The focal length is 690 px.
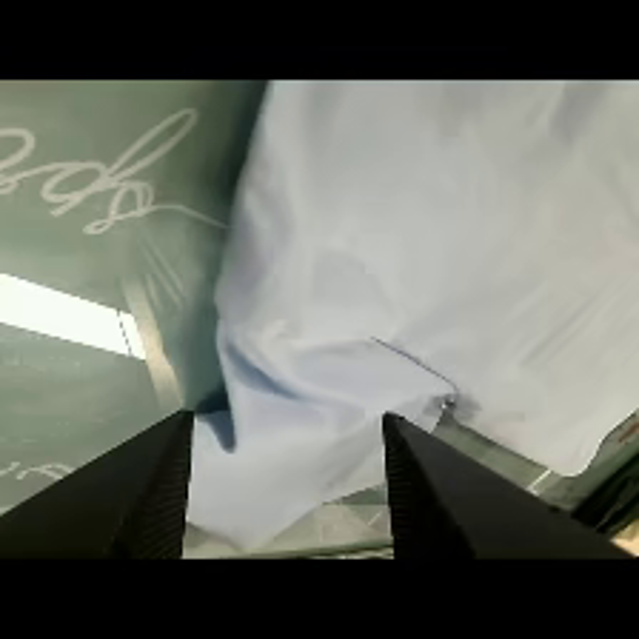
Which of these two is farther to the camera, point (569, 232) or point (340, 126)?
point (569, 232)

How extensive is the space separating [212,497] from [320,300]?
103 mm

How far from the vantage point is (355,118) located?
0.736 feet

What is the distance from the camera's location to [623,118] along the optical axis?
1.038 feet

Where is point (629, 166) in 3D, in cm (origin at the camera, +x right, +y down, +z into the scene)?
(16.9, -8.4, 34.9)

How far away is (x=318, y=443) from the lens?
32.3 cm

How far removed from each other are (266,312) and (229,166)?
0.228 feet

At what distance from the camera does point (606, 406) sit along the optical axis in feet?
2.01

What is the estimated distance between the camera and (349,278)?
27.6 cm

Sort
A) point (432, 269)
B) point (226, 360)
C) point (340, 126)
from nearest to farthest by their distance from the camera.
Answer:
point (340, 126) < point (226, 360) < point (432, 269)

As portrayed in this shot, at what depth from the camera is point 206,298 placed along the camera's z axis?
0.24m

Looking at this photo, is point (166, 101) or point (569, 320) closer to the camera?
point (166, 101)

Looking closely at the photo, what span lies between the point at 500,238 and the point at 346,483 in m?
0.17

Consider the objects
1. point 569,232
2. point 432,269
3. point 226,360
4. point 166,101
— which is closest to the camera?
point 166,101

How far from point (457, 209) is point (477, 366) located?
0.14 m

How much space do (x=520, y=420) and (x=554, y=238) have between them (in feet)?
0.67

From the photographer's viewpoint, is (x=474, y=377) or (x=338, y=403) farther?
(x=474, y=377)

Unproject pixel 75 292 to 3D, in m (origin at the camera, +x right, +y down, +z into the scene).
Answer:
(-0.066, -0.011, 0.205)

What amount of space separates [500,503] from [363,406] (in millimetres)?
255

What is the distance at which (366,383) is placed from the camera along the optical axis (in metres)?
0.34

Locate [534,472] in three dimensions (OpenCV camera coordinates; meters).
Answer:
(0.225, 0.135, 0.650)

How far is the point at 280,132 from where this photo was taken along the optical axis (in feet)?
0.69

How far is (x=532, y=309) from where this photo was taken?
1.303 ft
